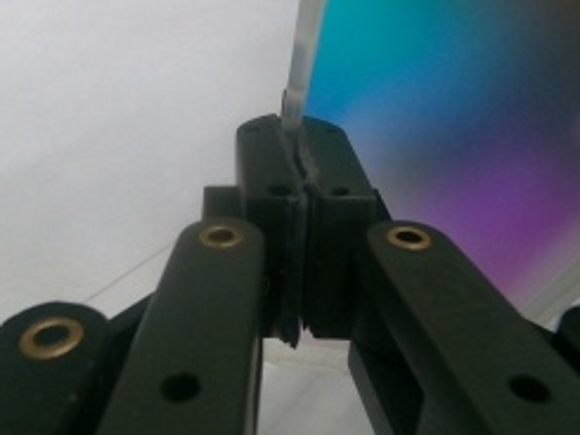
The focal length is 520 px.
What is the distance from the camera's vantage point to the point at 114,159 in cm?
25.4

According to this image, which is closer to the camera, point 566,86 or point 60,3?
point 566,86

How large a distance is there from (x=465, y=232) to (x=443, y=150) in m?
0.04

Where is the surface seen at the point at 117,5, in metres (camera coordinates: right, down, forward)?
(-0.108, -0.132, 0.308)

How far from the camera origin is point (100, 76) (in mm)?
277

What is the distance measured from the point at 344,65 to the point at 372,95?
0.01 m

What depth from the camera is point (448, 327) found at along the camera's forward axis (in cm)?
6.3

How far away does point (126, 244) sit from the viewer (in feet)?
0.77

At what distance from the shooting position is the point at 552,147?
0.444 feet

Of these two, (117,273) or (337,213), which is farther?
(117,273)

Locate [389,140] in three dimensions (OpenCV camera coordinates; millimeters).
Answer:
(25, -20, 132)

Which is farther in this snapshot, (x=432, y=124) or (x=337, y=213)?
(x=432, y=124)

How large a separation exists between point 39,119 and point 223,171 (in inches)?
3.86

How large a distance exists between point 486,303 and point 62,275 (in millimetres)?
193

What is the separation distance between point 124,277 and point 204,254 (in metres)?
0.17

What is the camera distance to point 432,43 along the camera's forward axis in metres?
0.11

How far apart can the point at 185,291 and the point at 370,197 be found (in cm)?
3.6

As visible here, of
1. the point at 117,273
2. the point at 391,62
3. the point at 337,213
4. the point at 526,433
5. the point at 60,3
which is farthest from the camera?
the point at 60,3

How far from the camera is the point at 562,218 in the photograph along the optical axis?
15.7cm

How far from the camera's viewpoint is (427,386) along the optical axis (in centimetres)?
6.2

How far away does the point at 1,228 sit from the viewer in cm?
21.3

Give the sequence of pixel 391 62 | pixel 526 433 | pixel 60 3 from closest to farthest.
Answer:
pixel 526 433, pixel 391 62, pixel 60 3

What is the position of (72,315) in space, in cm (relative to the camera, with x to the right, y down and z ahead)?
(-2.9, 1.3, 6.6)
